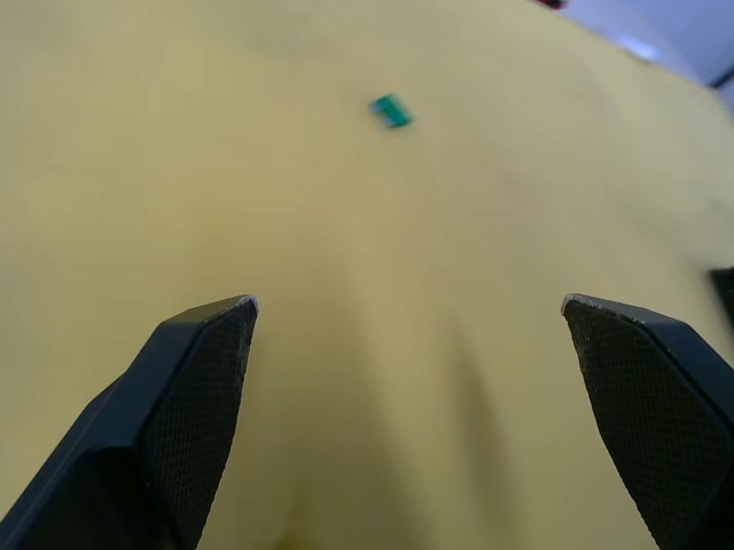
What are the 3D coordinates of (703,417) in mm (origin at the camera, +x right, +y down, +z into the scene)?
(45, 19, 60)

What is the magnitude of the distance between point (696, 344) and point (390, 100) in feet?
0.631

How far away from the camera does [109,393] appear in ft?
0.205

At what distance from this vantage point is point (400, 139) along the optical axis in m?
0.215

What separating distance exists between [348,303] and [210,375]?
3.04 inches

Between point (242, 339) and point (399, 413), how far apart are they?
0.066 metres

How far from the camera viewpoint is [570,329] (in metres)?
0.101

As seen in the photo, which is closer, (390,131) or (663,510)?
(663,510)

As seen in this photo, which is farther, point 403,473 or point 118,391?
point 403,473

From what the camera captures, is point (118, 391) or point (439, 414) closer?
point (118, 391)

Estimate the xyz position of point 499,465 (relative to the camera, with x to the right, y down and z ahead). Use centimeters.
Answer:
(4.4, 6.3, 14.8)

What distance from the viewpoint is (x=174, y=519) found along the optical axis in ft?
0.208

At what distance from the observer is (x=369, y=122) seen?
21.1 cm

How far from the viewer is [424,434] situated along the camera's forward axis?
0.140 m

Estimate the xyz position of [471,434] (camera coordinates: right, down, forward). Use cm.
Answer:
(3.5, 5.2, 14.8)

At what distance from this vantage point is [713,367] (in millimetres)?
64

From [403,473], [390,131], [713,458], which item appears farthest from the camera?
[390,131]

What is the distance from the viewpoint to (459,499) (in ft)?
0.451

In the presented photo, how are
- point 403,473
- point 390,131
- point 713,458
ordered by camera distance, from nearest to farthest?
point 713,458 → point 403,473 → point 390,131

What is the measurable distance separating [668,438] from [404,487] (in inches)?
3.18

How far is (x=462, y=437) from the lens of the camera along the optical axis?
0.478ft

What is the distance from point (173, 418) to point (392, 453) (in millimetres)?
83
